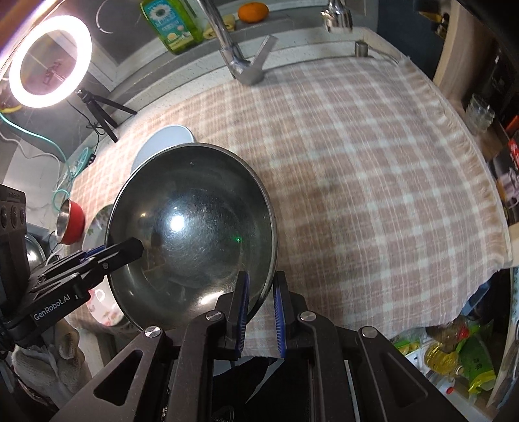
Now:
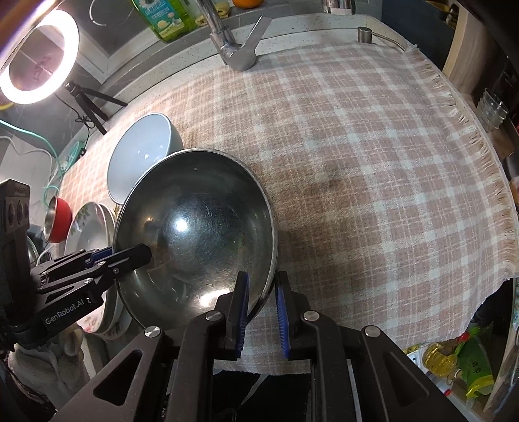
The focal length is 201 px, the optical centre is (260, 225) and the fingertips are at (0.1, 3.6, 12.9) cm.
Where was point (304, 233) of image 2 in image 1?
[309, 229]
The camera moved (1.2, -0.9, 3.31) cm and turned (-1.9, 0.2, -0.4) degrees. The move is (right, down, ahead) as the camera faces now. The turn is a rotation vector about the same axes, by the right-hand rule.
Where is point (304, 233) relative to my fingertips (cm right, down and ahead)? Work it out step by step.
Same point in image 1: (309, 229)
Lens distortion: small
With the camera's turn undone = (309, 229) rotated by (1.9, -0.2, 0.4) degrees = (308, 223)
Disparity in y = 223 - 233 = -10 px
Pixels from centre = 223 - 225 = -2 px
Depth = (focal length * move down - pixels from centre * move ahead) / disparity = (201 * (-0.9) - (-2) * 3.31) / (-10) = (-180.9 - (-6.62)) / (-10) = -174.28 / (-10) = 17.4 cm
Right of the camera = (x - centre x) * depth / focal length = (304 - 260) * 17.4 / 201 = 3.8 cm
Down from the camera = (y - centre y) * depth / focal length = (233 - 225) * 17.4 / 201 = 0.7 cm
From the fingertips = (right, down, depth) - fingertips = (3.8, 0.7, 17.4) - (0.1, 3.6, 12.9) = (3.7, -2.9, 4.5) cm
Would closing now pinch that exact spot? no
